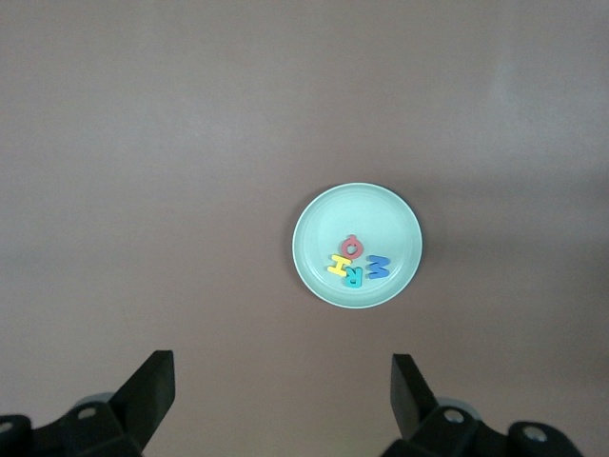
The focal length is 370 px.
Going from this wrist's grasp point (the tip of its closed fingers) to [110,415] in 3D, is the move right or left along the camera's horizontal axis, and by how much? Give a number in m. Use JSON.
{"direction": "left", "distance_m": 0.045}

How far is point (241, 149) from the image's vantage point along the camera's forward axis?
56.9cm

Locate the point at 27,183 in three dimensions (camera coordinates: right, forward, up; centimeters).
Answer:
(-44.8, 58.4, 7.9)

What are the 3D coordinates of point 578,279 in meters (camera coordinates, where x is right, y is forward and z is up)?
(0.445, 0.602, -0.077)

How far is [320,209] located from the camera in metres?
0.578

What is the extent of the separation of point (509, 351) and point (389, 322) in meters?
0.215

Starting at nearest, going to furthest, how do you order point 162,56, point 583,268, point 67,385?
point 162,56, point 583,268, point 67,385

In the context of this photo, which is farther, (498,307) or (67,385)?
(67,385)

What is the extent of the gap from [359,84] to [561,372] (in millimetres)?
596

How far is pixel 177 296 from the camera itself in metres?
0.618

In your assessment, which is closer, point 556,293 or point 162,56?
point 162,56

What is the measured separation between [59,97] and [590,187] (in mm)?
833

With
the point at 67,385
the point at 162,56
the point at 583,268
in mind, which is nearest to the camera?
the point at 162,56

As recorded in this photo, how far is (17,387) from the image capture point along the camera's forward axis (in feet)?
2.149

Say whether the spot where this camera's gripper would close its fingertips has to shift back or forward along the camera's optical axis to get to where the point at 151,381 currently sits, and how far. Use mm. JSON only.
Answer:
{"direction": "back", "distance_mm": 36}

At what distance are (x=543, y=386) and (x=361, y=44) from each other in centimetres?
64.7

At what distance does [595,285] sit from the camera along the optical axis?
1.980 ft

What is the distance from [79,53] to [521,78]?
65.9 centimetres

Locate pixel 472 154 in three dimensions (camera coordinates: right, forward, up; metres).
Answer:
(0.254, 0.565, 0.120)

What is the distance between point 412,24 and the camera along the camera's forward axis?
53.0 cm

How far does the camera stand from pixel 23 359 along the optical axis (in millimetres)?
644

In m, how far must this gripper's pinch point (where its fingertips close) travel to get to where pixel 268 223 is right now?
0.437

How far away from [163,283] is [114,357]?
168mm

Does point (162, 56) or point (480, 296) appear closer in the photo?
point (162, 56)

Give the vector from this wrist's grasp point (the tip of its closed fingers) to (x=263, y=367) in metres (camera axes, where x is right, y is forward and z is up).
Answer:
(-0.067, 0.477, -0.174)

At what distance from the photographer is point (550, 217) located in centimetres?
58.2

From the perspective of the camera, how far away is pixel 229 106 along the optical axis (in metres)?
0.557
